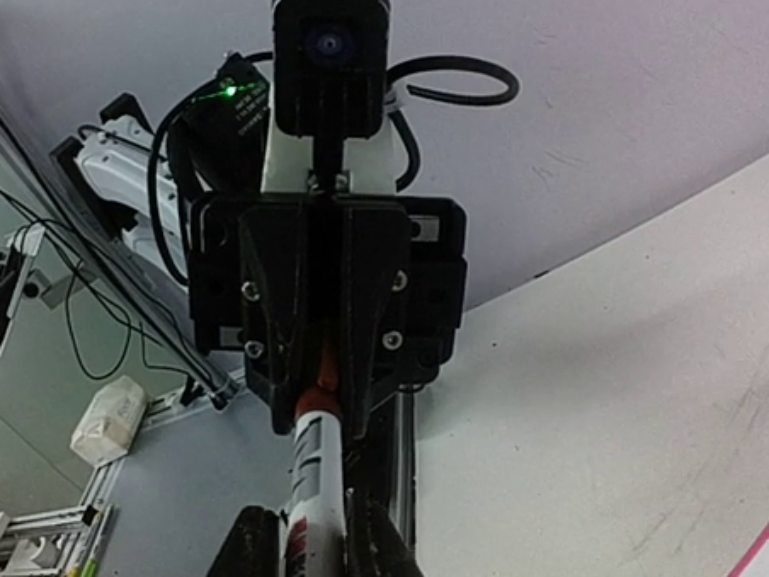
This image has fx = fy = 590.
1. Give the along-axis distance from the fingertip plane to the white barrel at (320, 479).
0.3 in
